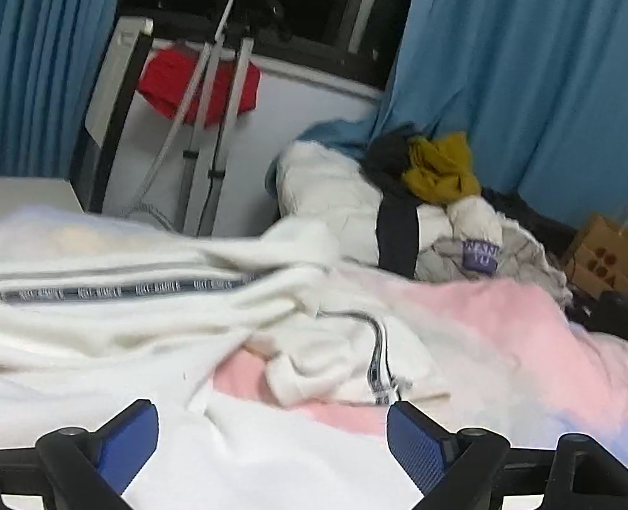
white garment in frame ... Yep
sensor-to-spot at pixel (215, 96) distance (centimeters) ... 149
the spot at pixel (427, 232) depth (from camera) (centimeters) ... 126
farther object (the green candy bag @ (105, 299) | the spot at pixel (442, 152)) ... Green candy bag not found
